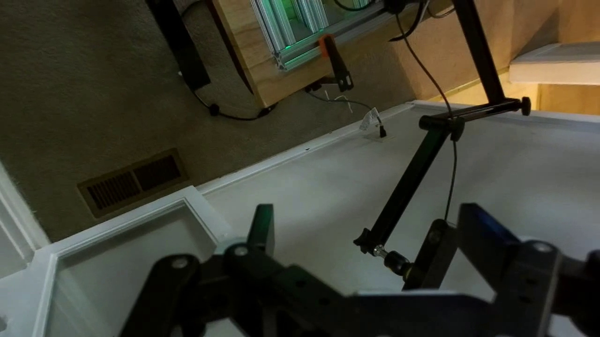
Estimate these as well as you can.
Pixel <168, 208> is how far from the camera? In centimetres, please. 113.9 cm
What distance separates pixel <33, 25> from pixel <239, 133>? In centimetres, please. 71.3 cm
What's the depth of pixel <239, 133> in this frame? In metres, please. 1.394 m
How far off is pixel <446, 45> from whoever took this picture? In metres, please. 1.681 m
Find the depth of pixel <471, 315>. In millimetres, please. 89 mm
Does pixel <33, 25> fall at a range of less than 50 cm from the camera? Nope
